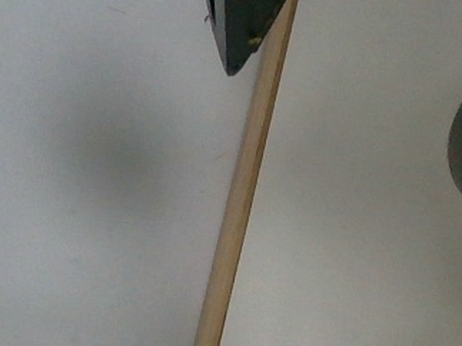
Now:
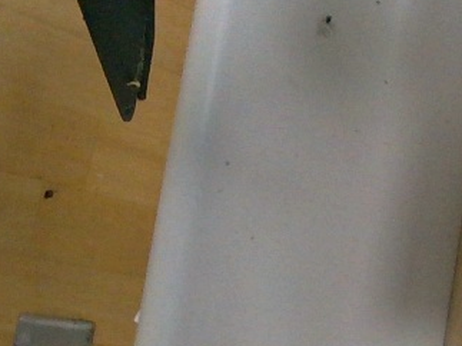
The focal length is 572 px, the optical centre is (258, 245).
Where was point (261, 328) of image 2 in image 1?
out of view
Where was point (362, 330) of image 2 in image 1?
[45, 277]
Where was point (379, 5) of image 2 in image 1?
out of view
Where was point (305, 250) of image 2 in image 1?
out of view
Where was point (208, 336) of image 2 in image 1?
out of view
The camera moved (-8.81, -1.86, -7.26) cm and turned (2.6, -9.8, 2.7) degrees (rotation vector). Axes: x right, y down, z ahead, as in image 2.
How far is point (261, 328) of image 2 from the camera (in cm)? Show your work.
Match in image 1: out of view, so can't triangulate
Depth ~ 25.0 cm
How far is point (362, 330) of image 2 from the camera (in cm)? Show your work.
Match in image 1: (45, 277)
Lens distortion: small
Without the rotation = (45, 277) rotated by (-2.6, 9.8, -2.7) degrees = (152, 308)
Parallax in x = 152 - 362 = -210 px
Pixels from centre = 152 - 258 = -106 px
Depth = (focal length * move right - pixels from centre * move ahead) / parallax = (572 * (-8.81) - (-106) * (-7.26)) / (-210) = (-5039.32 - 769.56) / (-210) = -5808.88 / (-210) = 27.7 cm
